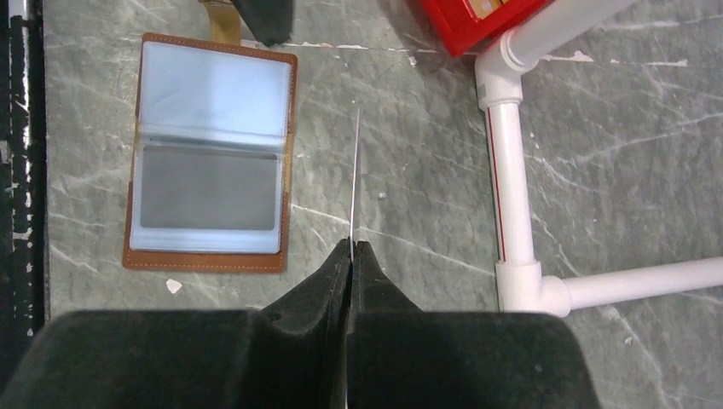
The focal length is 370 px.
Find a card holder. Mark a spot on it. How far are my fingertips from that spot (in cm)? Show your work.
Where the fingertips would meet: at (353, 249), depth ≈ 14.9 cm
Card holder: at (206, 219), depth ≈ 25.1 cm
Forward = object depth - fingertip depth = 25.1 - 14.9 = 10.2 cm
Right of the fingertips ≈ -10.4 cm
Down from the fingertips ≈ -0.7 cm
Distance = √(forward² + right² + down²) = √(10.2² + (-10.4)² + (-0.7)²) = 14.6 cm
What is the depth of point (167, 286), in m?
0.250
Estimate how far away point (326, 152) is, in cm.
27.9
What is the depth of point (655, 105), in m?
0.352
